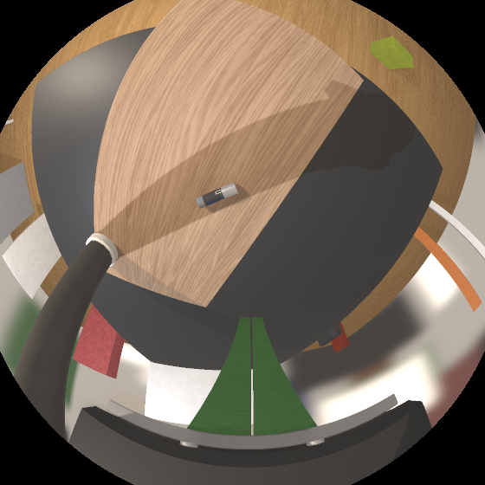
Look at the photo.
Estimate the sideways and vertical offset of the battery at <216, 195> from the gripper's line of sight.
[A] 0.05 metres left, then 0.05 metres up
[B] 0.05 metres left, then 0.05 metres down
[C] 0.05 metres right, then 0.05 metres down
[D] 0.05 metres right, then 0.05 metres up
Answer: A
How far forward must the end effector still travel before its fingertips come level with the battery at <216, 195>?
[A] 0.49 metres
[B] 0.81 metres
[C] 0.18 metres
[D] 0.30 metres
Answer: C
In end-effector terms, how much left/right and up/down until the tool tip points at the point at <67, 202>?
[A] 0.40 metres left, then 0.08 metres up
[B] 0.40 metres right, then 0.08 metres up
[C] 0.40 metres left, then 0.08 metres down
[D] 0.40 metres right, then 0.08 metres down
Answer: A
